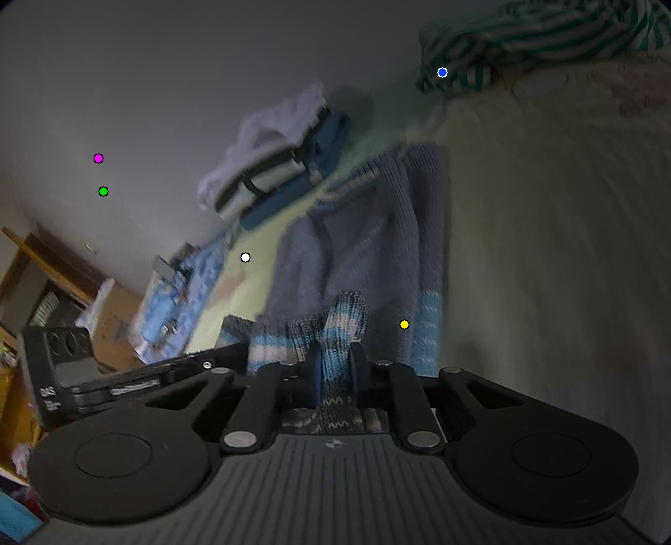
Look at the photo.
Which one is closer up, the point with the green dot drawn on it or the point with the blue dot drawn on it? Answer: The point with the blue dot drawn on it is closer.
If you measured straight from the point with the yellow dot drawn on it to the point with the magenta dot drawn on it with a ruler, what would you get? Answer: Roughly 114.5 cm in a straight line.
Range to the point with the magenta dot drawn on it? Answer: I'd estimate 79.3 cm.
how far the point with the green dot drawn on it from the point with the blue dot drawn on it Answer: It's about 122.9 cm.
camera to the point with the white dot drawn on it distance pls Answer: The depth is 52.1 cm.
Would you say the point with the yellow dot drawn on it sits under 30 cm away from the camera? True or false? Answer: true
